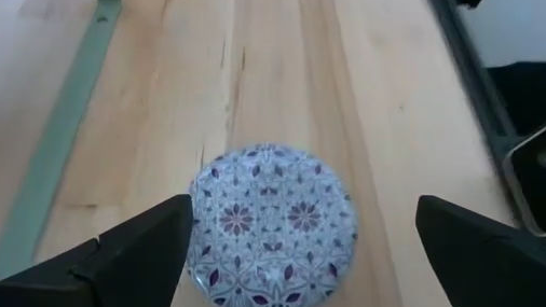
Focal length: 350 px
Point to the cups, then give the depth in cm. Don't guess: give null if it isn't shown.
null
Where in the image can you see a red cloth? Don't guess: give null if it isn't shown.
null
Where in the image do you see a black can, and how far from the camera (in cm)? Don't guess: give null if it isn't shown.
null
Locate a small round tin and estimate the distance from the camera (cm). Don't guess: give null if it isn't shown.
<272, 234>, 11.4 centimeters
